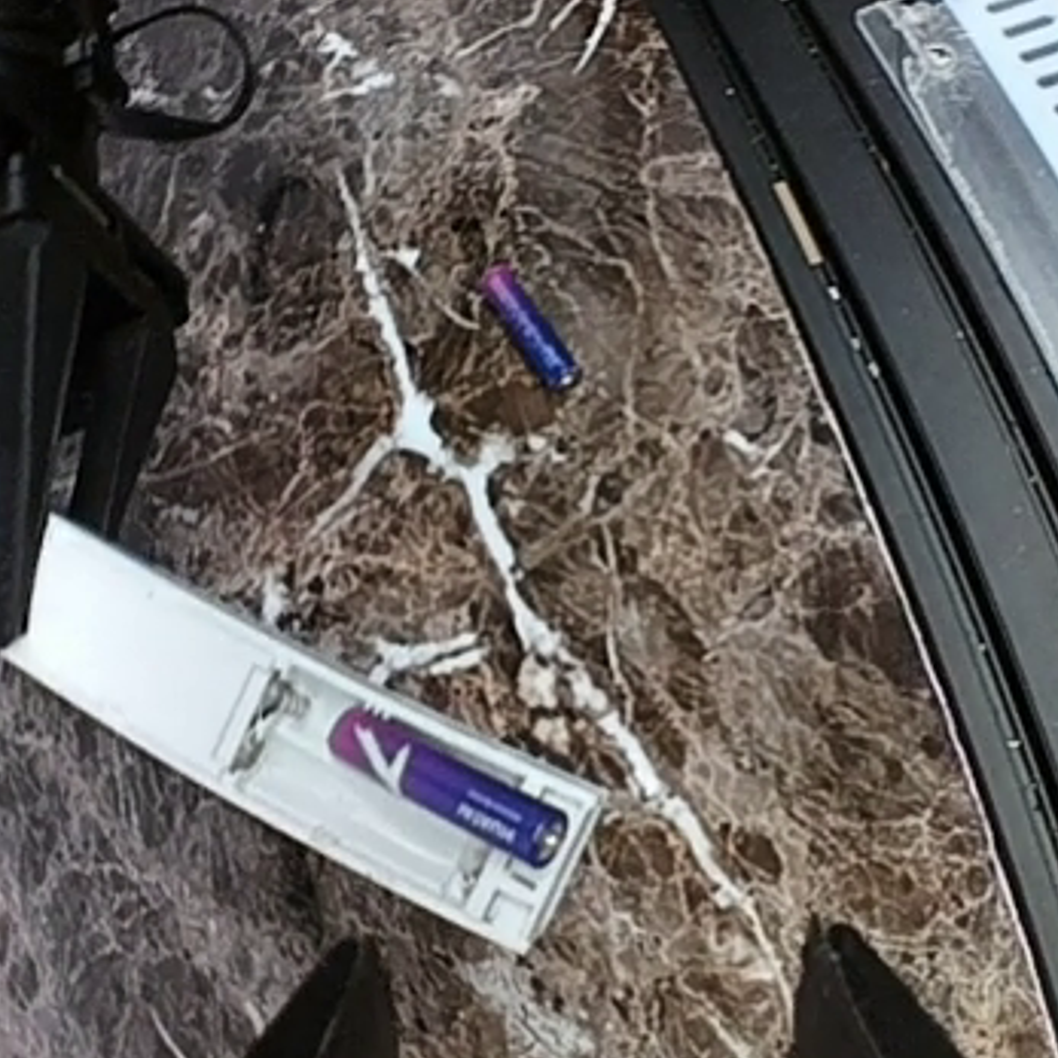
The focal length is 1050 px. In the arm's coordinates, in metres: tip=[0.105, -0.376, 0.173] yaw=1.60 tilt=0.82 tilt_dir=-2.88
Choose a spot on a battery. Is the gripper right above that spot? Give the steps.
Battery: pixel (370, 742)
Spot straight below the gripper: (754, 877)
Offset right in the image ≈ -0.049 m
Offset up in the image ≈ 0.028 m
Image right, in the arm's axes = (cos(yaw), sin(yaw)) = (cos(1.60), sin(1.60)) = (-0.029, 1.000)
Image up, in the arm's axes = (-sin(yaw), cos(yaw)) = (-1.000, -0.029)
Move = offset right × image right + offset up × image up = -0.049 × (-0.029, 1.000) + 0.028 × (-1.000, -0.029) = (-0.027, -0.050) m
Goal = tip + move = (0.105, -0.376) + (-0.027, -0.050) = (0.078, -0.426) m
Distance to move = √((-0.027)² + (-0.050)²) = 0.057 m
Lined up (within 0.02 m)? 0.057 ≥ 0.02, so no
